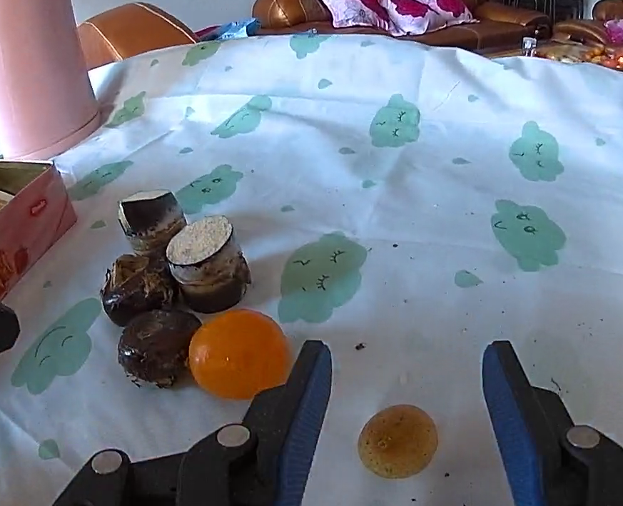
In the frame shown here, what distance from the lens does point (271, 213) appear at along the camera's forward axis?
27.9cm

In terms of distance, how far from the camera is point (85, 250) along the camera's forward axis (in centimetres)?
27.3

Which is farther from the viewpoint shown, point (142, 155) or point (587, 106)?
point (142, 155)

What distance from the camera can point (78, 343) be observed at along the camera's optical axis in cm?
20.7

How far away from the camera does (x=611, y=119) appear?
28.6cm

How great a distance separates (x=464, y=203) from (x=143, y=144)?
0.30 m

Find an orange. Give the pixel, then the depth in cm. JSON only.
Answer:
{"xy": [239, 352], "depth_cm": 16.2}

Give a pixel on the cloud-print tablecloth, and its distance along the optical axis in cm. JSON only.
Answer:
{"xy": [471, 190], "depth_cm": 27.2}

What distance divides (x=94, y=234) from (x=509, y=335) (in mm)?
270

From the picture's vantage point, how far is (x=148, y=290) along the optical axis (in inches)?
7.91

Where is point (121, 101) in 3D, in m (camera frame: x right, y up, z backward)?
(-0.244, 0.180, -0.487)

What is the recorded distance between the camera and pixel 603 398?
144mm

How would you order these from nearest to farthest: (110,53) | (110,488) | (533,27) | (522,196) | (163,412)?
(110,488)
(163,412)
(522,196)
(110,53)
(533,27)

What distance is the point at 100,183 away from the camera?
34.4cm

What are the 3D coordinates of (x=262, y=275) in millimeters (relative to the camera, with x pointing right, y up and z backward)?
(-26, -12, -232)

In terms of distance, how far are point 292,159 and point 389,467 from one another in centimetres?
25.0

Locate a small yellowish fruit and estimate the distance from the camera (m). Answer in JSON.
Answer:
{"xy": [397, 442], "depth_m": 0.132}

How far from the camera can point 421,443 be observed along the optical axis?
0.428 feet

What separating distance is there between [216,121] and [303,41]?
0.396ft

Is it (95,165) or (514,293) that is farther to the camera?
(95,165)
